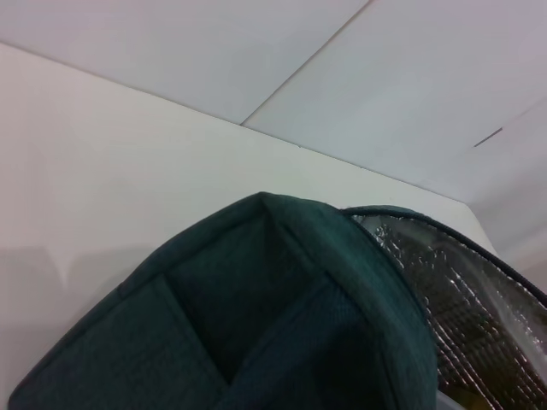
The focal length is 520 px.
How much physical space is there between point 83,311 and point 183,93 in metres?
0.228

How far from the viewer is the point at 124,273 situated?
12.83 inches

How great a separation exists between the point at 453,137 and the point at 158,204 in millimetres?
462

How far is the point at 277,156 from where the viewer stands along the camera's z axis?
1.802 feet

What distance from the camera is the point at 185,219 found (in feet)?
1.294

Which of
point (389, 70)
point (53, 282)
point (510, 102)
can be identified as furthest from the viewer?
point (510, 102)

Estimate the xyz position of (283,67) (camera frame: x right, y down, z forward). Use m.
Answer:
(0.014, -0.124, 0.464)

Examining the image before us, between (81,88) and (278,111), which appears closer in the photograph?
(81,88)

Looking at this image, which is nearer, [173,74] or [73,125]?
[73,125]

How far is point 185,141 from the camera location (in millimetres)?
446

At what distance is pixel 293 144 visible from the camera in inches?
23.19

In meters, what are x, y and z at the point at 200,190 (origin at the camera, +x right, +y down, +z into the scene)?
(-0.055, -0.014, 0.426)

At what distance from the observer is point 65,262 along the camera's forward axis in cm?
30.1

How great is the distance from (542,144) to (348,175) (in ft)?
1.198

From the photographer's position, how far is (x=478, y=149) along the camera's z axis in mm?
756

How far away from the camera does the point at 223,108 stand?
1.603ft

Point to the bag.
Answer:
[257,317]

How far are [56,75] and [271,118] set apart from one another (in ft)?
0.712
